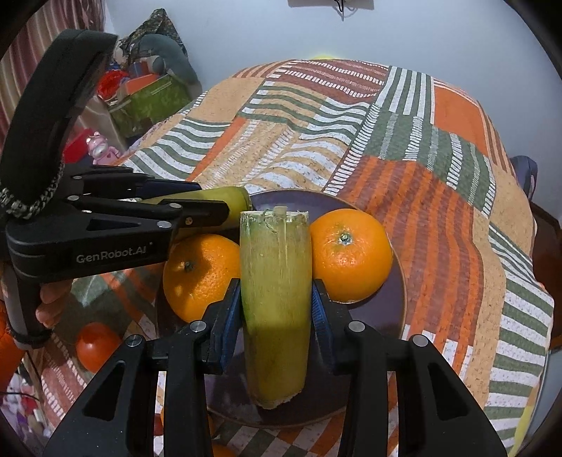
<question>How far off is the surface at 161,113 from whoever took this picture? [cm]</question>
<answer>approx. 110.3 centimetres</answer>
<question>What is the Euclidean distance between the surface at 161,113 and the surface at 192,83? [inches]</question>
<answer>approx. 12.0 inches</answer>
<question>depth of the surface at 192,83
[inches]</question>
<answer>approx. 45.1 inches</answer>
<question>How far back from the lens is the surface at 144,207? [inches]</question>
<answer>approx. 3.7 inches</answer>
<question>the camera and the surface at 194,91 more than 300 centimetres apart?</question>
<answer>no</answer>
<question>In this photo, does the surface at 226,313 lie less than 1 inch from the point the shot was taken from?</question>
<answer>no</answer>
